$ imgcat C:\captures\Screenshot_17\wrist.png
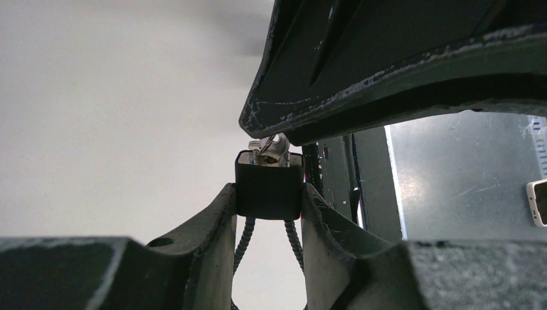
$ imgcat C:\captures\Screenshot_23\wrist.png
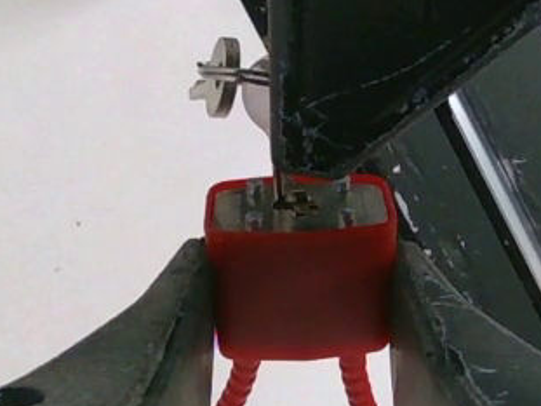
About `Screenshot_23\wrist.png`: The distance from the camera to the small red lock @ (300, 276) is 130 mm.
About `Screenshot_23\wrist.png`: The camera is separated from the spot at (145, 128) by 351 mm.
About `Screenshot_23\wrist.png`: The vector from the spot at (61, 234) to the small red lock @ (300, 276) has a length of 237 mm.
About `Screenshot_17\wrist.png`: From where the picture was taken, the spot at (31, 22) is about 307 mm away.
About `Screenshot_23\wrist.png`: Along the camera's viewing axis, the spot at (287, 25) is 110 mm out.
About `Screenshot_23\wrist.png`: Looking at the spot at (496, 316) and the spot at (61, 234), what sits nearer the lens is the spot at (61, 234).
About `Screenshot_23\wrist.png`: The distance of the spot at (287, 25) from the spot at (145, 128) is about 248 mm.
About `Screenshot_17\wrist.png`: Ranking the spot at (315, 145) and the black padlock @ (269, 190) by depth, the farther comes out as the spot at (315, 145).
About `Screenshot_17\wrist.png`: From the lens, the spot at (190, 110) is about 346 mm away.
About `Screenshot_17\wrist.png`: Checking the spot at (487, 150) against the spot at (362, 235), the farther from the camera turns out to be the spot at (487, 150).
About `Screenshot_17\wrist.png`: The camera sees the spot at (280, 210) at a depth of 134 mm.
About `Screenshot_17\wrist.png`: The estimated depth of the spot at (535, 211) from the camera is 494 mm.
